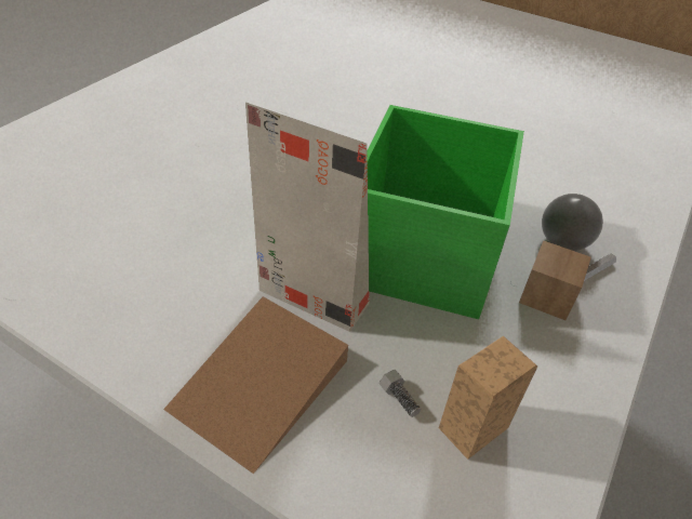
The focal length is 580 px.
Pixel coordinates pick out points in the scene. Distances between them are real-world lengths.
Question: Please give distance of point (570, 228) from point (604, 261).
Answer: 1.5 inches

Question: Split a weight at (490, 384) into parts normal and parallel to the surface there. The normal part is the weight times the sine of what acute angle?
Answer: 89 degrees

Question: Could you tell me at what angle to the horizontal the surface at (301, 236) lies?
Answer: 90 degrees

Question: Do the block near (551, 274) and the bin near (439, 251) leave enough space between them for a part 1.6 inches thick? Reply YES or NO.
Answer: NO

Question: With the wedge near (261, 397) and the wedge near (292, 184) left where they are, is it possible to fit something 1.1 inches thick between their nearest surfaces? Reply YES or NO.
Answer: NO

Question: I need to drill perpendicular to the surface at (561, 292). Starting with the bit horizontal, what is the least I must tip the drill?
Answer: 0 degrees

